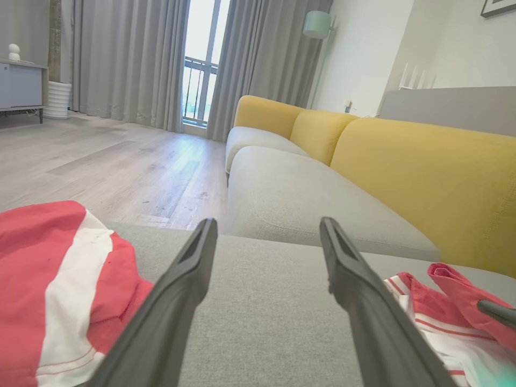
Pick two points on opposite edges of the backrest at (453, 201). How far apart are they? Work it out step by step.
Actual size ≈ 39.1 cm
Edges: (440, 251), (472, 131)
Size in pixels = √((472 − 440)² + (251 − 131)²) = 124 px
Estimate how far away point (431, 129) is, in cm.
96.9
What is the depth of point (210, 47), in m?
3.330
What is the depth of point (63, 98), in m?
2.538
